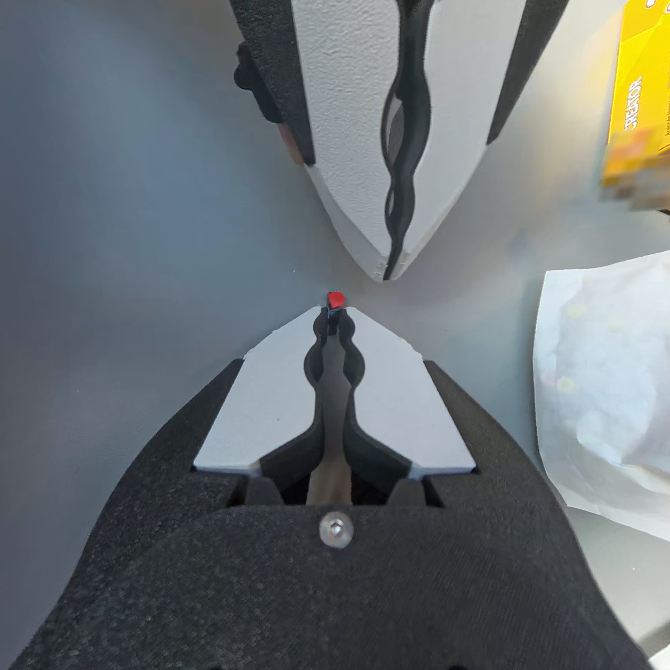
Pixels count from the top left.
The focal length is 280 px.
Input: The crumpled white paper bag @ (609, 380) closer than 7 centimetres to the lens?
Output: no
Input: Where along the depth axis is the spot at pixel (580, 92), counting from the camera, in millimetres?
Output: 186 millimetres
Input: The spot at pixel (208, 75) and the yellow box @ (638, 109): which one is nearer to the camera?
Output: the spot at pixel (208, 75)
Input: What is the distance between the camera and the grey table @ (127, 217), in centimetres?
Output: 13.3 centimetres
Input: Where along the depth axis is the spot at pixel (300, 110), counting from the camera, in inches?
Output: 3.0 inches
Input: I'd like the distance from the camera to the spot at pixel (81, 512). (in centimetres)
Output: 12.1 centimetres
